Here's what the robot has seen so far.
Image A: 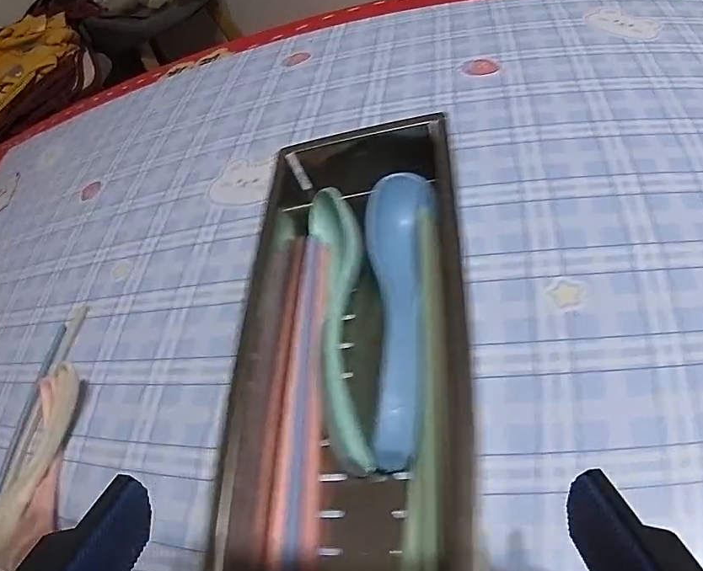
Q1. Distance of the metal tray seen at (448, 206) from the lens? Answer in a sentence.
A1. The image puts the metal tray seen at (448, 206) at a depth of 0.22 m.

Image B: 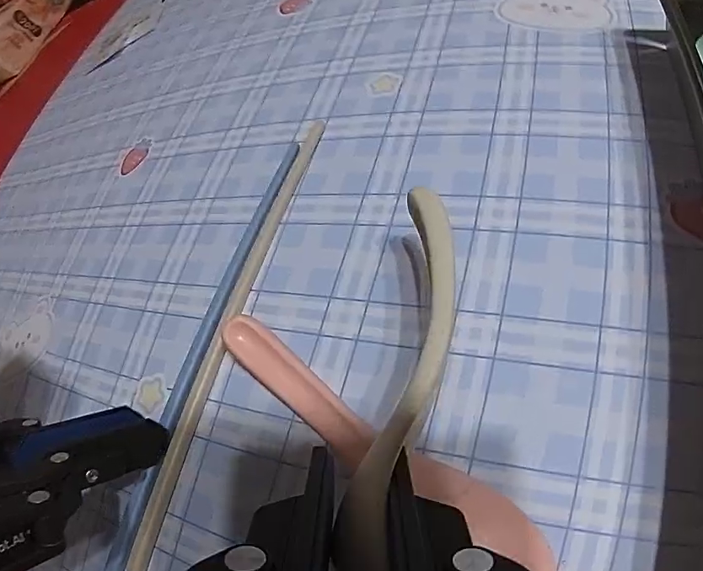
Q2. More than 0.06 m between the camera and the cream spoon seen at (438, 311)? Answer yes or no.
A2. Yes.

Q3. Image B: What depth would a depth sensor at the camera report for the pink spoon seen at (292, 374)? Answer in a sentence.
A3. Measured from the camera, the pink spoon seen at (292, 374) is 0.19 m away.

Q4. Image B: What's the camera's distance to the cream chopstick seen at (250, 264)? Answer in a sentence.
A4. The z-distance from the camera to the cream chopstick seen at (250, 264) is 0.23 m.

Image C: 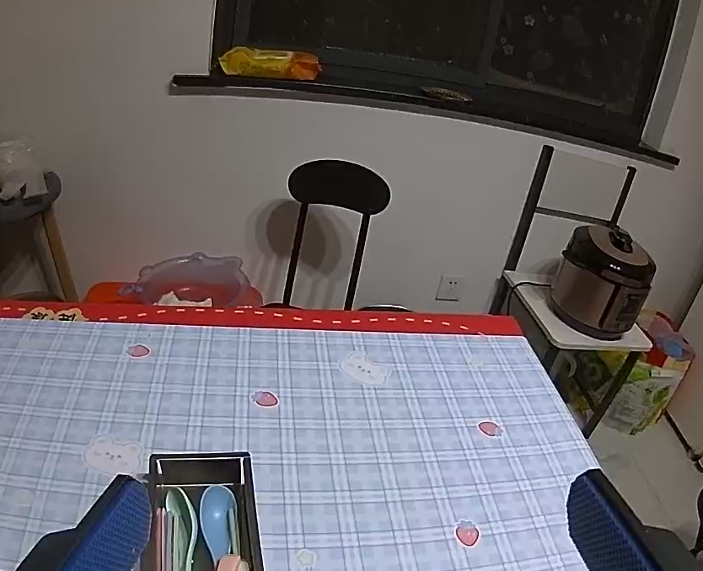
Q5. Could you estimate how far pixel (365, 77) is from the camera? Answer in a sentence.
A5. The camera's distance to pixel (365, 77) comes out to 1.33 m.

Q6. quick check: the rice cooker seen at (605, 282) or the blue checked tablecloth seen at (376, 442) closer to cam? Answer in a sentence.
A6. Comparing the rice cooker seen at (605, 282) and the blue checked tablecloth seen at (376, 442), the smaller distance from the camera belongs to the blue checked tablecloth.

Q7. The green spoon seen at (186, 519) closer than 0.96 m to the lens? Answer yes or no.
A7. Yes.

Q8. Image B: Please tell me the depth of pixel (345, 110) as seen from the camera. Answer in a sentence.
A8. The depth at pixel (345, 110) is 0.26 m.

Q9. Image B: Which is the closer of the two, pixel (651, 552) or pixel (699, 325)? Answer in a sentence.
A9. The nearer to the camera, of pixel (651, 552) and pixel (699, 325), is pixel (651, 552).

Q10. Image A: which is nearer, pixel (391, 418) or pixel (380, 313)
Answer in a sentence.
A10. In the comparison between pixel (391, 418) and pixel (380, 313), the closer to the camera is pixel (391, 418).

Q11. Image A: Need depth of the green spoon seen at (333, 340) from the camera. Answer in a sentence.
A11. The range from the camera to the green spoon seen at (333, 340) is 0.22 m.

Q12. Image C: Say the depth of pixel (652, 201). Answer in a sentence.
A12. Looking through the camera, pixel (652, 201) is about 1.59 m away.

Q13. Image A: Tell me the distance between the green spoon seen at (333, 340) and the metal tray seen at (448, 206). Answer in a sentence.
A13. Taking depth into account, the green spoon seen at (333, 340) and the metal tray seen at (448, 206) are 0.08 m apart.

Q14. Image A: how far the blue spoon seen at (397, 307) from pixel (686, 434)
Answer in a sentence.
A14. The real-world distance between the blue spoon seen at (397, 307) and pixel (686, 434) is approximately 0.13 m.

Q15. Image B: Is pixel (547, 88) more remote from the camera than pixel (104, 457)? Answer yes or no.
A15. Yes.

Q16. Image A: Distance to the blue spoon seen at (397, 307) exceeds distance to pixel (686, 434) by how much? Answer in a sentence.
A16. Relative to pixel (686, 434), the blue spoon seen at (397, 307) is further back by 0.06 m.

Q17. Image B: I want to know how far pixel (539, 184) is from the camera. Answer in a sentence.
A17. From the lens, pixel (539, 184) is about 0.19 m away.

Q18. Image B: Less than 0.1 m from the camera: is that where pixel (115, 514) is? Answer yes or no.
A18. No.

